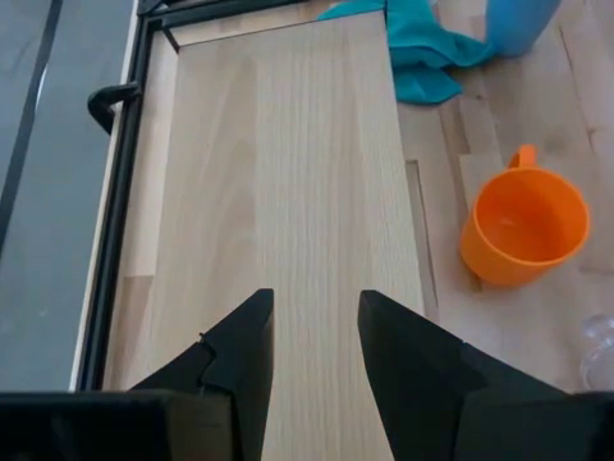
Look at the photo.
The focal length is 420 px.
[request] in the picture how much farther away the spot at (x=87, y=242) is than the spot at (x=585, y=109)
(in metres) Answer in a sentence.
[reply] Relative to the spot at (x=585, y=109), the spot at (x=87, y=242) is further back by 1.02 m.
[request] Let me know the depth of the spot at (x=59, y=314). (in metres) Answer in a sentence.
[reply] From where the picture was taken, the spot at (x=59, y=314) is about 1.40 m away.
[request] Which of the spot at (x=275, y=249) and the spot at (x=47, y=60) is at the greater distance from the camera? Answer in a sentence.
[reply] Comparing the spot at (x=47, y=60) and the spot at (x=275, y=249), the more distant object is the spot at (x=47, y=60).
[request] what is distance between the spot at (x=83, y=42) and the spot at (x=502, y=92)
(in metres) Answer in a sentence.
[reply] The direct distance between the spot at (x=83, y=42) and the spot at (x=502, y=92) works out to 2.10 m.
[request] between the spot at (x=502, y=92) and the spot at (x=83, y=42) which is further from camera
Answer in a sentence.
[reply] Between the spot at (x=502, y=92) and the spot at (x=83, y=42), the one lying at greater depth is the spot at (x=83, y=42).
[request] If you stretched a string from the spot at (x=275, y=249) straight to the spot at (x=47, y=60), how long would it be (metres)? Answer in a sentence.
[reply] The distance separating the spot at (x=275, y=249) and the spot at (x=47, y=60) is roughly 2.22 m.
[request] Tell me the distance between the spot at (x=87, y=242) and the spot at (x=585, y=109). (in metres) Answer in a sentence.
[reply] The distance of the spot at (x=87, y=242) from the spot at (x=585, y=109) is about 1.53 m.
